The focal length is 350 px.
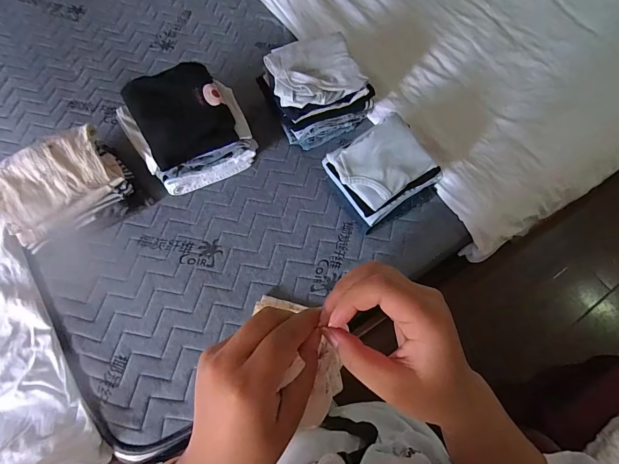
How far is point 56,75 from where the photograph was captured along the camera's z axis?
44.23 inches

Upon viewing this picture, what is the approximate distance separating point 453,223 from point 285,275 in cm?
46.7

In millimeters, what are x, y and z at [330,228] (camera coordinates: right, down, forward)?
(57, -9, 915)

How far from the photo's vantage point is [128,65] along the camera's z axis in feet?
3.795

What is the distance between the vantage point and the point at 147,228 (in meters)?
0.906

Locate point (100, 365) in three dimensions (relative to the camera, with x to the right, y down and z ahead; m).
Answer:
(-0.445, 0.285, 0.765)

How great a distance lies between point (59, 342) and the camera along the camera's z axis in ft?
2.638

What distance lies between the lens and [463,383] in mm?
208

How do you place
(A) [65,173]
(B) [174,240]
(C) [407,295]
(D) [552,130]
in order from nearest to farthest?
(C) [407,295] → (A) [65,173] → (B) [174,240] → (D) [552,130]

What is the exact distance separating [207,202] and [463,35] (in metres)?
1.047

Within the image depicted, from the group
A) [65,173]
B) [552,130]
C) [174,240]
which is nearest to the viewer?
[65,173]

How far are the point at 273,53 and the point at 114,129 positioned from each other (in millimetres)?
522

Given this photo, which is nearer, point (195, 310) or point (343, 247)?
point (195, 310)

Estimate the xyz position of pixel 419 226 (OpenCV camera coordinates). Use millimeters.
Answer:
(290, -15, 921)

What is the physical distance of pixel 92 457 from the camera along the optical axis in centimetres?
68.5

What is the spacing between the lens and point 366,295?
19.6 centimetres

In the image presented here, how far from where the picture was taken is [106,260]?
866 millimetres

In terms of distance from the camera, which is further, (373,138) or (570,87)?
(570,87)

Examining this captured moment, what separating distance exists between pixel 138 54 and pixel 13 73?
368 mm

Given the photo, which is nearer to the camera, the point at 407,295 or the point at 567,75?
the point at 407,295

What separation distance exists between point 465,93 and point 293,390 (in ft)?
3.813

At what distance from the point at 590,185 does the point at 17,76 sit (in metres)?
1.796

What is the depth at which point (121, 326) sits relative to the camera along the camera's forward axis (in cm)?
80.2
